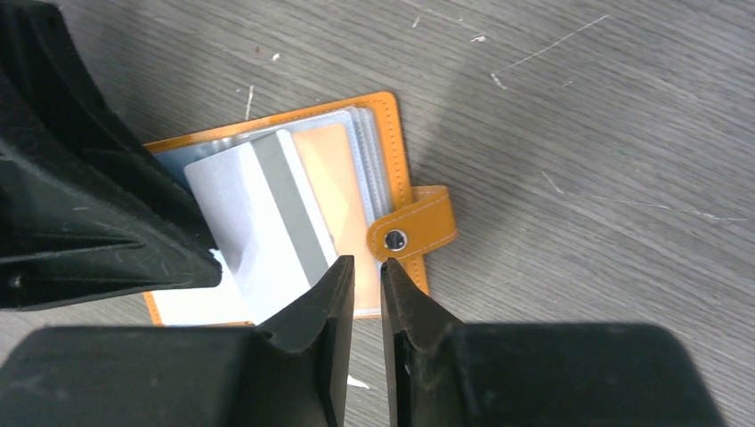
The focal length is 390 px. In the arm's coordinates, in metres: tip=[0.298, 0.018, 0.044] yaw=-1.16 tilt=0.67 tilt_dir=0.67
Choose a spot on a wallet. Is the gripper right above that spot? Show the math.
Wallet: pixel (295, 177)
Where the gripper would land: (375, 247)
Offset right in the image ~ -0.036 m
Offset up in the image ~ 0.031 m
Image right, in the arm's axes = (cos(yaw), sin(yaw)) = (cos(-1.16), sin(-1.16)) = (0.399, -0.917)
Image up, in the arm's axes = (-sin(yaw), cos(yaw)) = (0.917, 0.399)
Move = offset right * image right + offset up * image up = -0.036 * (0.399, -0.917) + 0.031 * (0.917, 0.399) = (0.014, 0.045) m
New position = tip + move = (0.298, 0.018) + (0.014, 0.045) = (0.312, 0.063) m
Distance to move = sqrt(0.014**2 + 0.045**2) = 0.047 m
Lined up (within 0.02 m)? 0.047 >= 0.02, so no
